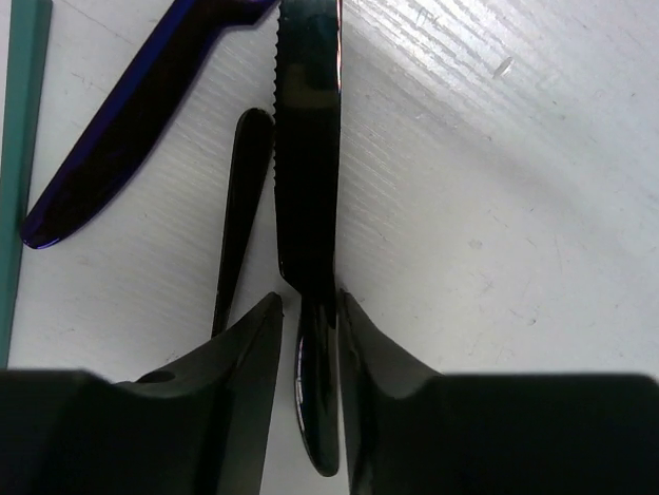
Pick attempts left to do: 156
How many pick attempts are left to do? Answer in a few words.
156 pick attempts
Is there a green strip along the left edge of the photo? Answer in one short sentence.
Yes, there is a green strip along the left edge.
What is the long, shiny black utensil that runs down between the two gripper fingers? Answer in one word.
Knife
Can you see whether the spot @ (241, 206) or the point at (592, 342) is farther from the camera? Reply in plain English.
I think the point at (592, 342).
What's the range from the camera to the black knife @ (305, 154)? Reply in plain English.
About 12.1 centimeters.
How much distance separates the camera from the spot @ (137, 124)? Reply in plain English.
The camera is 11.9 centimeters from the spot @ (137, 124).
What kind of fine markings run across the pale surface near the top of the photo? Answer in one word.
Lines
